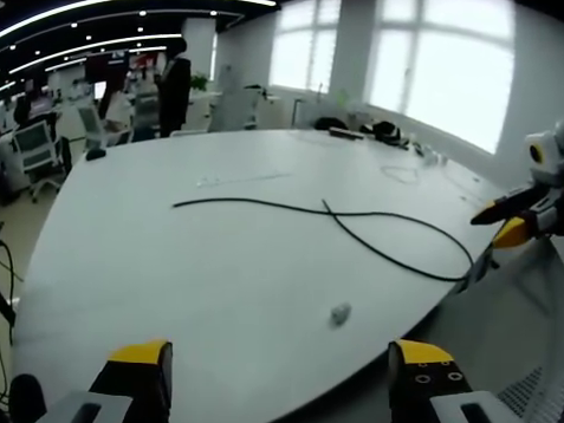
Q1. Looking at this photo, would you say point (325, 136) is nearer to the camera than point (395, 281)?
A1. No

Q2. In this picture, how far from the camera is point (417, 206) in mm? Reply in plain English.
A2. 722mm, roughly.

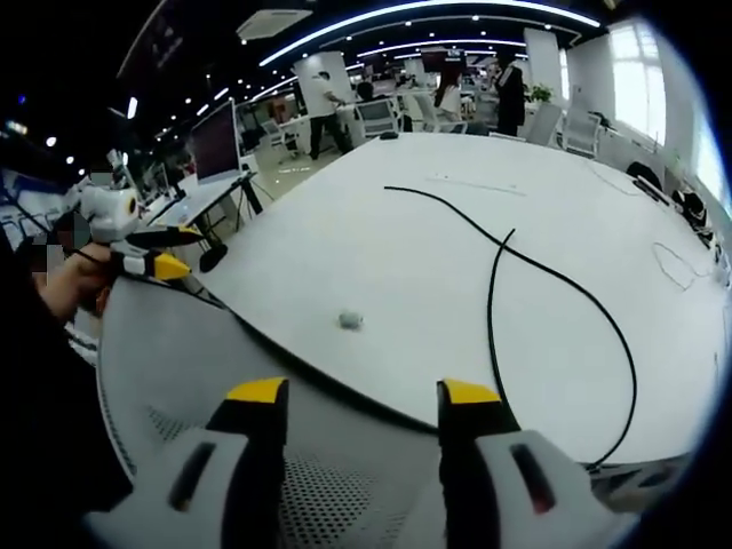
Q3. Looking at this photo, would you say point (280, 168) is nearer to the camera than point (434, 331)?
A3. No

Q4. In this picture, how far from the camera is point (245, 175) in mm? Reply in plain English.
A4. 608mm, roughly.

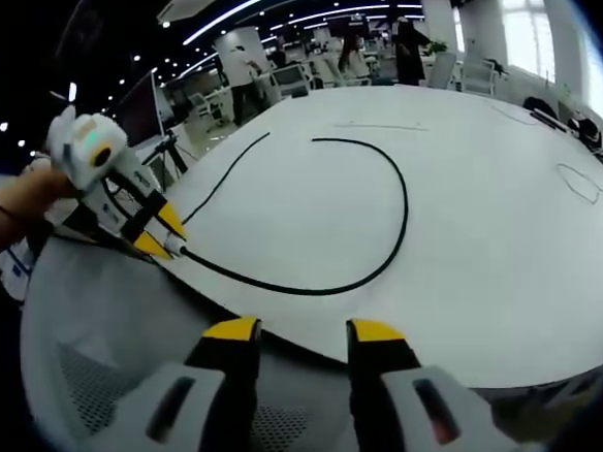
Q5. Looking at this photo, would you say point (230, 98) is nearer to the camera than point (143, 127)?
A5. No

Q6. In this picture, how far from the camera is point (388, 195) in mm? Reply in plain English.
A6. 339mm, roughly.

